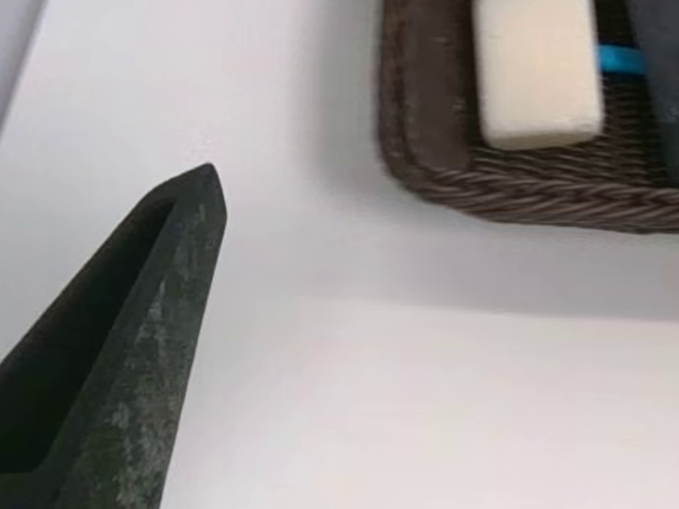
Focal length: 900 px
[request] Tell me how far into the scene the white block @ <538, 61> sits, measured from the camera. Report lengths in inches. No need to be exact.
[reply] about 18 inches
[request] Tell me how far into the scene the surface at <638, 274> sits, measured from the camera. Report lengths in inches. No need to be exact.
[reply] about 17 inches
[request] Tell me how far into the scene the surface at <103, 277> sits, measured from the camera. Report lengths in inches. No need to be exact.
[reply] about 4 inches
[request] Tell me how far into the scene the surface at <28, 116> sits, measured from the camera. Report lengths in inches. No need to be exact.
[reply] about 21 inches
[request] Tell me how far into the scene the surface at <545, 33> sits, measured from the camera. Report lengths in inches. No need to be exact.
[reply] about 18 inches
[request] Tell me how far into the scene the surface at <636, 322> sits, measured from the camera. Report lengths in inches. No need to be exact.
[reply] about 17 inches
